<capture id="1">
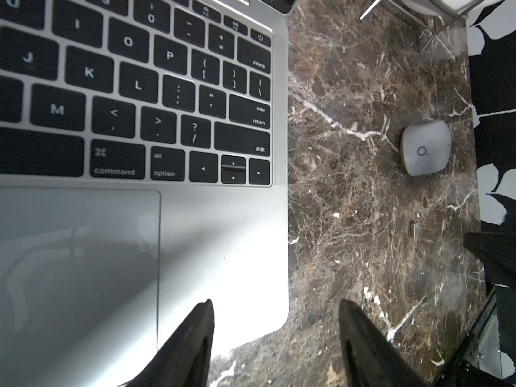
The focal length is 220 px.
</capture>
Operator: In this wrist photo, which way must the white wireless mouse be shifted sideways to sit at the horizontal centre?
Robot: left
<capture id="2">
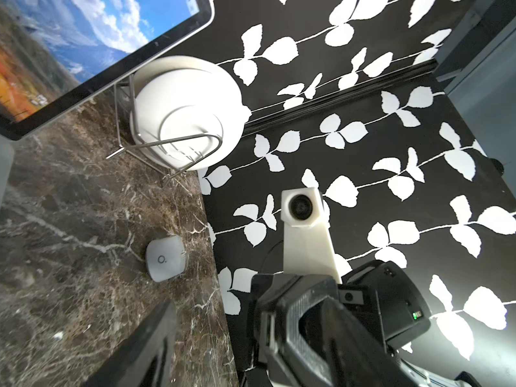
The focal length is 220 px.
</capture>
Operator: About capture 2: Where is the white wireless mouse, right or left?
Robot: left
